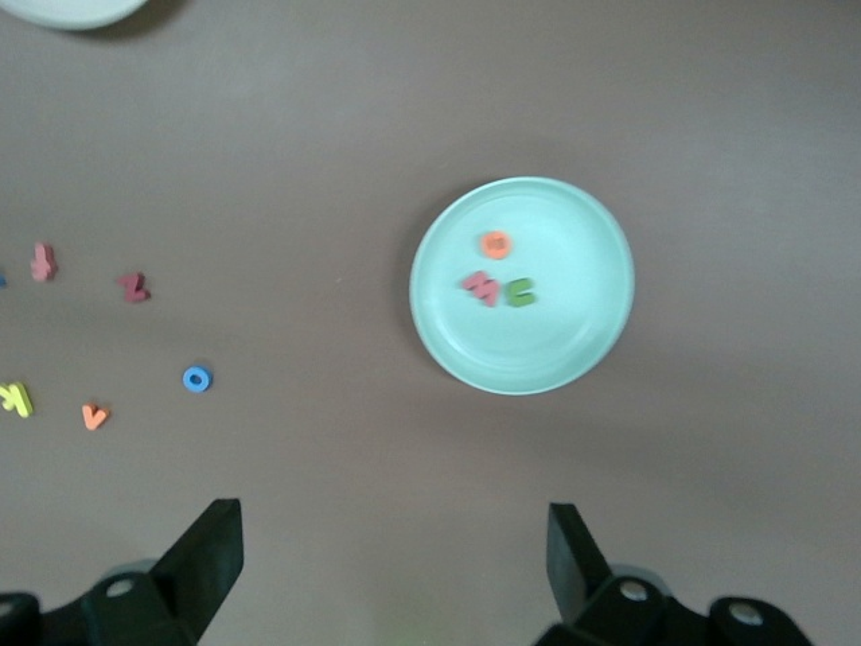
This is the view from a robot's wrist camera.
For alignment with the blue plate at pixel (521, 349), the direction of travel is right.
The blue plate at pixel (521, 349) lies at roughly 501 mm from the camera.
